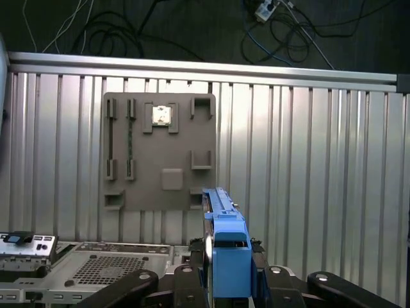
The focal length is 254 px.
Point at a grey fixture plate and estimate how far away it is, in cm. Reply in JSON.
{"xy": [173, 186], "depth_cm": 47.0}
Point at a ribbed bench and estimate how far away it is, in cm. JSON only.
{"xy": [307, 166], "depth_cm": 49.7}
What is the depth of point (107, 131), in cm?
45.5
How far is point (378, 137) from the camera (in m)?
0.507
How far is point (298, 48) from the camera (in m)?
1.340
